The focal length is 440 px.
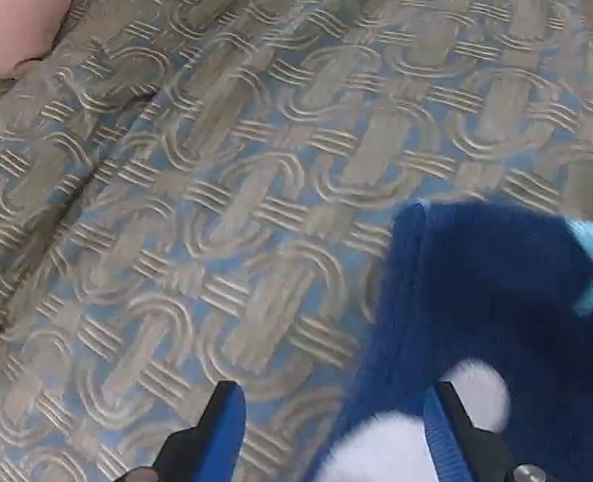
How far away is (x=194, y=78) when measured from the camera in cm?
34.9

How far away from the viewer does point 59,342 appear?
9.98 inches

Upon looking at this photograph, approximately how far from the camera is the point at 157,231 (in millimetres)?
275

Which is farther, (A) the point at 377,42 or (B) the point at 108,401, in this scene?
(A) the point at 377,42

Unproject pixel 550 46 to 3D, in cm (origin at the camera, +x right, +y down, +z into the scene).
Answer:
(17.4, -14.4, 25.6)

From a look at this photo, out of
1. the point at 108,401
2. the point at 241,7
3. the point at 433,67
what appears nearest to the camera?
the point at 108,401

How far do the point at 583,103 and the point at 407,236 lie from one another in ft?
0.499

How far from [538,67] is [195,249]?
9.77 inches

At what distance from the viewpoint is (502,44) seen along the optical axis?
0.888ft

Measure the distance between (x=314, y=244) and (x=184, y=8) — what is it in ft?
1.041

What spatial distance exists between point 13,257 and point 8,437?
14.0 cm

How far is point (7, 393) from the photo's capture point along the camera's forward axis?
0.246 m

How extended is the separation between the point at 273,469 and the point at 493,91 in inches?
9.65

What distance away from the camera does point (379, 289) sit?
0.669ft

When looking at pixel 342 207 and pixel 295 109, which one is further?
pixel 295 109

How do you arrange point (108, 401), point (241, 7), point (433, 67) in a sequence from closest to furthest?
point (108, 401)
point (433, 67)
point (241, 7)

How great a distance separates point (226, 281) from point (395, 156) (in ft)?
0.381

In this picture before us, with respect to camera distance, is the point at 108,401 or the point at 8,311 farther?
the point at 8,311

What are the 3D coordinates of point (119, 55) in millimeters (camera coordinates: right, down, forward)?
(-167, -176, 369)

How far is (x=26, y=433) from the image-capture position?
22.5cm

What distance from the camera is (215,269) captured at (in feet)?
0.796

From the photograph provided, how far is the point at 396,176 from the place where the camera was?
236mm

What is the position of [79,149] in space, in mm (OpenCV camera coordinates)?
(-183, -80, 338)
